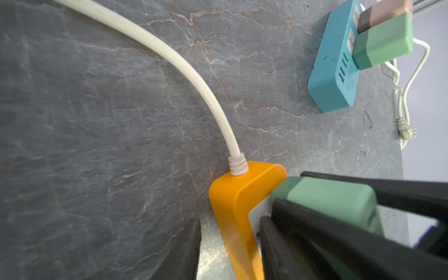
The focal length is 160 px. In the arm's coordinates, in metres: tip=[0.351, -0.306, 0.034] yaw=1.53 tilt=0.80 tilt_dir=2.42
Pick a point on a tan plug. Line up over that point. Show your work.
Tan plug: pixel (383, 12)
Where the gripper would land: (225, 228)
Error right in the picture: about 0.200 m
Error up in the picture: about 0.203 m
Picture right, in the arm's axes = (cos(yaw), sin(yaw)) = (cos(1.53), sin(1.53)) = (0.041, 0.999)
Picture up, in the arm's axes = (-sin(yaw), cos(yaw)) = (-0.999, 0.041)
Move = error right * picture right + error up * picture up = 0.200 * (0.041, 0.999) + 0.203 * (-0.999, 0.041) = (-0.195, 0.208) m
Target = tip + move = (0.351, -0.306) + (-0.195, 0.208) = (0.156, -0.098) m
Length of the move = sqrt((-0.195)^2 + 0.208^2) = 0.285 m
Lined up before moving (within 0.02 m)? 0.285 >= 0.02, so no
